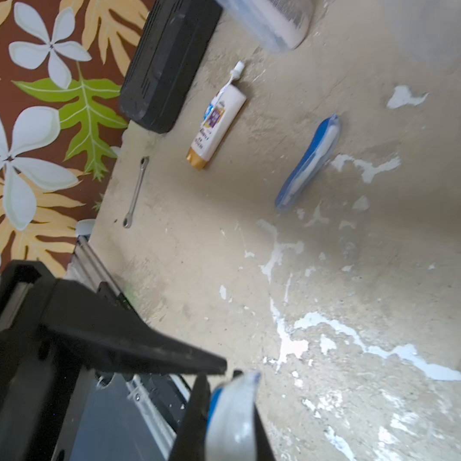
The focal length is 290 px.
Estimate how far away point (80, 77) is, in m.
0.644
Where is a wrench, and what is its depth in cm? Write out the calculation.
Pixel: (145, 160)
Edge pixels: (126, 227), (145, 156)
Apparent span = √((145 − 126)² + (227 − 156)²) = 73 px
True span ≈ 14.0 cm
Distance from the camera = focal length × true span ÷ apparent span = 290 × 14.0 ÷ 73 = 55.6 cm
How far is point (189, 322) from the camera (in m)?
0.409
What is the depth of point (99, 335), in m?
0.120
